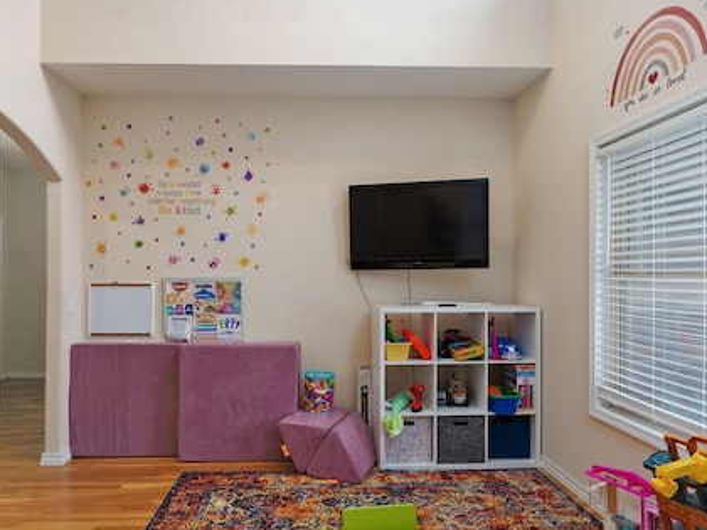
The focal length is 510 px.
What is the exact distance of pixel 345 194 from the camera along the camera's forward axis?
4.03 meters

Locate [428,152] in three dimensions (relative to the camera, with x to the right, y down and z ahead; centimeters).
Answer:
(58, -89, 412)

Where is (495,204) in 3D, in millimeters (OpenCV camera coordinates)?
(1115, -473, 4134)

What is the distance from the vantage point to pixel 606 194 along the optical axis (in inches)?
117

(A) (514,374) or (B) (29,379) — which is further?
(B) (29,379)

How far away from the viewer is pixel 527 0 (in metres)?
3.60

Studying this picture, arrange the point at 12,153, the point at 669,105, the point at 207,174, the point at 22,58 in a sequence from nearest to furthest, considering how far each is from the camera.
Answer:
1. the point at 669,105
2. the point at 22,58
3. the point at 207,174
4. the point at 12,153

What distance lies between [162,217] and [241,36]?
4.80ft

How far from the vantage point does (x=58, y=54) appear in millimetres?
3304

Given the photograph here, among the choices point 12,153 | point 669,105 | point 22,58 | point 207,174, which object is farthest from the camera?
point 12,153

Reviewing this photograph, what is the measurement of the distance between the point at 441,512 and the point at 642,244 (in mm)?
1792

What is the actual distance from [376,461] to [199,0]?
3372 mm

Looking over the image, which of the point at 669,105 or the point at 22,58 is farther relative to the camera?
the point at 22,58

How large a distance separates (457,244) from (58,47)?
120 inches

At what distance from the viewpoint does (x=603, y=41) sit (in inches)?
118

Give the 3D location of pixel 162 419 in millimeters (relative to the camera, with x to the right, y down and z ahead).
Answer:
(-1440, 1165, 3667)

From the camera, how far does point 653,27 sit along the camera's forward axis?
8.52 feet

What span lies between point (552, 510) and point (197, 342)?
2.65m

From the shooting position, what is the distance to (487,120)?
13.6ft

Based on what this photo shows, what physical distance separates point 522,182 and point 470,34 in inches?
45.1

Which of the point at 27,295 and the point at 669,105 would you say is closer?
the point at 669,105

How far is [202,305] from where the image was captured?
12.8ft

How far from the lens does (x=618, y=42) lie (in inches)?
113
